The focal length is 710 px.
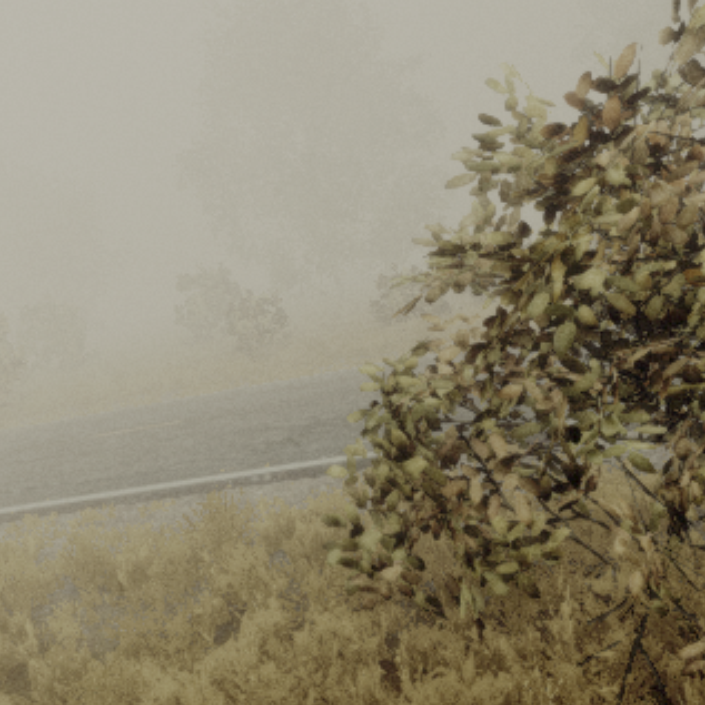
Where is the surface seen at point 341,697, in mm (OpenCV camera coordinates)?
(-95, 2031, 4301)

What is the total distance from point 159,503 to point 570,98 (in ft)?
22.2

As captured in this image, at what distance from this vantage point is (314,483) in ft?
28.9

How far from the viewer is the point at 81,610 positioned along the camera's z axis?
624 centimetres

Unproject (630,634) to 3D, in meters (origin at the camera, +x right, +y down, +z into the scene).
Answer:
(1.51, 1.59, 4.41)

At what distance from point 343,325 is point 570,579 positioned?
20.6m

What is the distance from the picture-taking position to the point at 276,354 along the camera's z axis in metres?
21.9

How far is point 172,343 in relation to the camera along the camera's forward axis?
103ft

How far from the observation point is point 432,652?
15.9ft

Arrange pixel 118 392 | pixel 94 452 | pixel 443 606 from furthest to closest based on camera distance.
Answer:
pixel 118 392
pixel 94 452
pixel 443 606

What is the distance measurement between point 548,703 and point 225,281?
2576 centimetres

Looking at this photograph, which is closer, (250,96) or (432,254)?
(432,254)

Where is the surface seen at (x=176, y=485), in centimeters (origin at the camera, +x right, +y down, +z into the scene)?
(-235, 177, 921)

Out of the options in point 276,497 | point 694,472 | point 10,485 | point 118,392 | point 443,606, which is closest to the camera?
point 694,472

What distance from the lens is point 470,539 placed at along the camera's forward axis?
4.74m

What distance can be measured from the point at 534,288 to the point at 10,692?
4.94 metres

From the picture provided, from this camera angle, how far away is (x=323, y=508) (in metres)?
6.67

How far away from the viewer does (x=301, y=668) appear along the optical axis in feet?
14.2

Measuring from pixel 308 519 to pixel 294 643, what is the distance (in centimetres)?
159

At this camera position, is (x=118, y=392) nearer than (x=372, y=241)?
Yes

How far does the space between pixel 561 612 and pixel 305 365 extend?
48.2 feet

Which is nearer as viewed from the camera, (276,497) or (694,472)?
(694,472)
